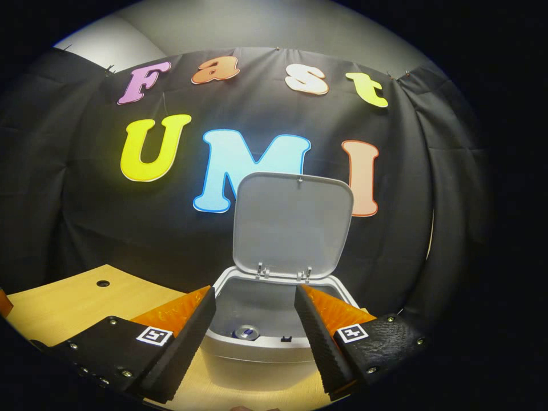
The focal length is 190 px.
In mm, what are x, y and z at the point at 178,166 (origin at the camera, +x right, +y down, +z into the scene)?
(-306, -146, 523)

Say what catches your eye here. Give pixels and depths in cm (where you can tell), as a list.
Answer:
- pop can (245, 331)
- lid (291, 222): 28.9 cm
- bin (260, 357)

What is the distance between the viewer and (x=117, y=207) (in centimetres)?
49.1

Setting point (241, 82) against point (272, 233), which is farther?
point (241, 82)

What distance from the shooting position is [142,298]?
390mm

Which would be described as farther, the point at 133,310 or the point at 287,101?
the point at 287,101

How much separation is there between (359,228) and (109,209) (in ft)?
3.100

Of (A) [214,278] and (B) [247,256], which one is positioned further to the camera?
(A) [214,278]

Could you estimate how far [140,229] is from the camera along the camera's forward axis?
1.671ft

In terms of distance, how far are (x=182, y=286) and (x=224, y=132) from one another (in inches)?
24.63

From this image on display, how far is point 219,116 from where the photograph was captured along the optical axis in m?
0.541

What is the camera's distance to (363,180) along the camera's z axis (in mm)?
590

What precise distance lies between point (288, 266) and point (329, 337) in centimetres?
24.5

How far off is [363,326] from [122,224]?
29.28 inches

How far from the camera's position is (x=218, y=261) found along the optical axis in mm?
538

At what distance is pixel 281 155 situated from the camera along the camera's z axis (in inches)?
21.43

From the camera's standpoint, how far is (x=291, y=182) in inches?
10.71

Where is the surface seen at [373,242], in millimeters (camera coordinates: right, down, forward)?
(375, 152, 599)
